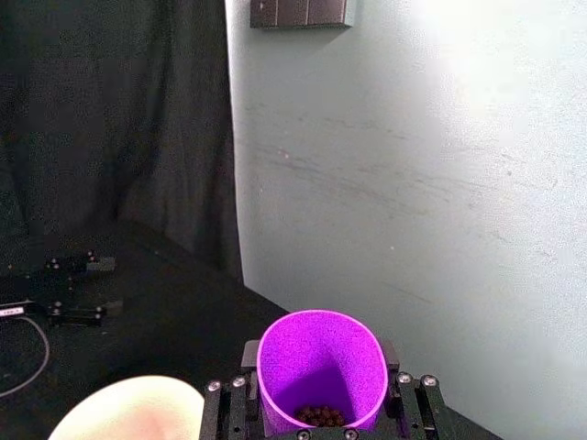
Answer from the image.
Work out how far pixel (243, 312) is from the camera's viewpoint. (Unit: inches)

around 23.6 in

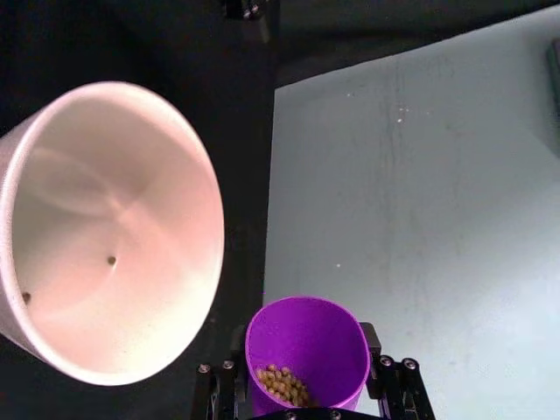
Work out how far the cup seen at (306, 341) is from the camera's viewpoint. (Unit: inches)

around 6.4 in

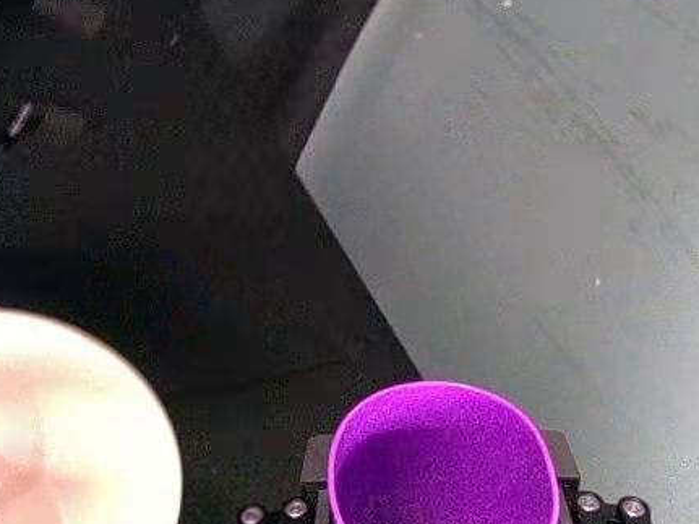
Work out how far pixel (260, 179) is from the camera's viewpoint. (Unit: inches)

around 21.5 in

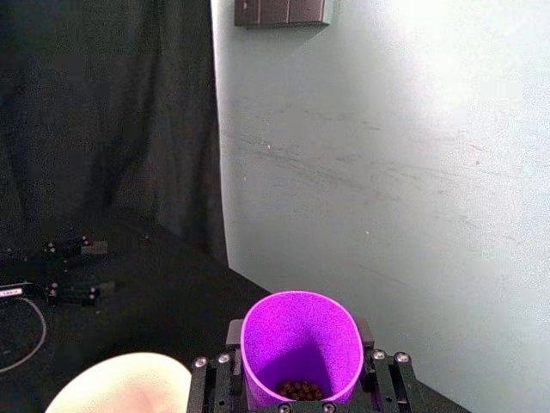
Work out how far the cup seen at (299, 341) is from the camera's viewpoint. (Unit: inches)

around 6.4 in

